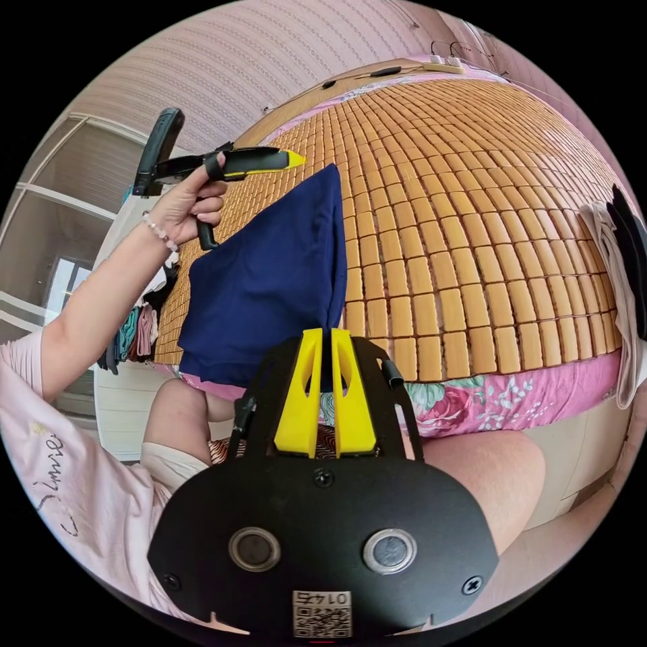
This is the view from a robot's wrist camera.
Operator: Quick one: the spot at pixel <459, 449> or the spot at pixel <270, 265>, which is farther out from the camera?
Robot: The spot at pixel <270, 265>.
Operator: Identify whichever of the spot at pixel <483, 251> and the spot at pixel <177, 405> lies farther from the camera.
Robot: The spot at pixel <177, 405>.
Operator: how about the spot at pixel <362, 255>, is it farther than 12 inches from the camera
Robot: No.
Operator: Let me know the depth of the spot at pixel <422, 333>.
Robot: About 5.7 inches.
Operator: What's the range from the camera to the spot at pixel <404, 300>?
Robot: About 6.2 inches.
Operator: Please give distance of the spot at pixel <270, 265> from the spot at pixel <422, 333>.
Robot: About 7.8 inches.
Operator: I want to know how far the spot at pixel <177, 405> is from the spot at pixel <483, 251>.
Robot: About 24.3 inches.
